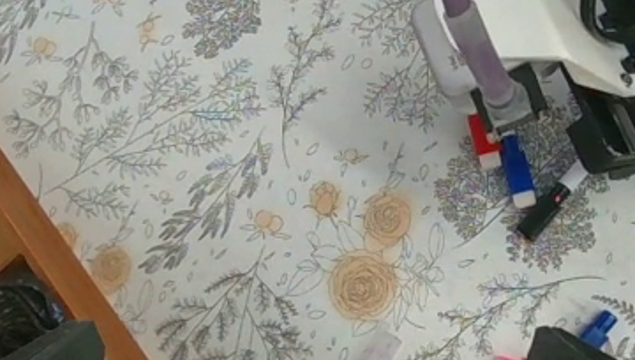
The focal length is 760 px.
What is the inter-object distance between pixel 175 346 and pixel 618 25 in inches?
11.89

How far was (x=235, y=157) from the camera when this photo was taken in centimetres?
46.6

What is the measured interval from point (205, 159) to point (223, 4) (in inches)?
3.93

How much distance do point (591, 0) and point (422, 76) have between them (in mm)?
165

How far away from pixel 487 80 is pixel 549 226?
7.49 inches

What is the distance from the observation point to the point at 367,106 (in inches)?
17.71

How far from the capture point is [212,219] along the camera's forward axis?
0.461 m

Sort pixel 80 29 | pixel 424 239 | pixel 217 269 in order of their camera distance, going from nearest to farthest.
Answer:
pixel 424 239 < pixel 217 269 < pixel 80 29

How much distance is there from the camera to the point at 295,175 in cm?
45.3

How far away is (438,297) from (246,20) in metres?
0.209

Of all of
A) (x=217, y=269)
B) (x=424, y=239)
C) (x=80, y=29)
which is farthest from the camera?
(x=80, y=29)

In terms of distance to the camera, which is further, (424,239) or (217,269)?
(217,269)

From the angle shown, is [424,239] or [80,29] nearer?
[424,239]

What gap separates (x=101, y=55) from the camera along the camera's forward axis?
1.657ft

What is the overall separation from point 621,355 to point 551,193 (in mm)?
92

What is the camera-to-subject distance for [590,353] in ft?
0.392

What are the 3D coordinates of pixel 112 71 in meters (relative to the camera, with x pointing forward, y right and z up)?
(0.500, -0.133, 0.069)

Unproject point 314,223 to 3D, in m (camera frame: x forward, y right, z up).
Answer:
(0.444, -0.001, -0.026)

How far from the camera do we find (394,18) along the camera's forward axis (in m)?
0.456

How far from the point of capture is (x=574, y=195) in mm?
409

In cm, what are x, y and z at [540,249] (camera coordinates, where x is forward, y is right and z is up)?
(40.8, 12.1, -3.8)

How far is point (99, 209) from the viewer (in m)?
0.483
